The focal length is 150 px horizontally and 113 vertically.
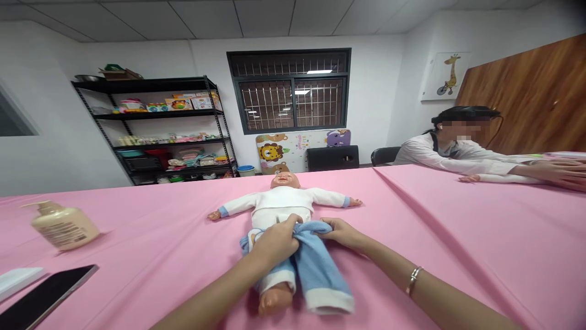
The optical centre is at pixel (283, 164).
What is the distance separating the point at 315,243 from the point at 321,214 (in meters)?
0.200

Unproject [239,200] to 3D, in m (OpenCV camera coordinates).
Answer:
(-0.147, 0.158, 0.485)

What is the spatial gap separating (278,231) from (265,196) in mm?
216

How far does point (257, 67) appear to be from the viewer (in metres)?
2.081

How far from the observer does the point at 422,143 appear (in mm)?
928

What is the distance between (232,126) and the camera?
2.167 m

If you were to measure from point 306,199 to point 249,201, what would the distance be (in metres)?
0.186

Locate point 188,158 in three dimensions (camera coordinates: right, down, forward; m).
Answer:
(-1.495, -0.132, 2.316)

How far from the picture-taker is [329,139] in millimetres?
2453

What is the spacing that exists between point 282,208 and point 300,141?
82.50 inches

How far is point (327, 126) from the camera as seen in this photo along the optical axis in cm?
256.0

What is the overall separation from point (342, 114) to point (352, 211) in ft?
7.976

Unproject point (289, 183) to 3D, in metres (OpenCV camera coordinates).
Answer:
(0.024, 0.089, 0.525)

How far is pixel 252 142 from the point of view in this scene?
226.3cm

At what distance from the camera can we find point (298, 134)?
90.07 inches

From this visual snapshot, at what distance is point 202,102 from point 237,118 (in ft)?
1.594

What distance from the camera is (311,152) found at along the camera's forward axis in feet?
7.935

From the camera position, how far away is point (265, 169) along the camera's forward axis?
2.420m
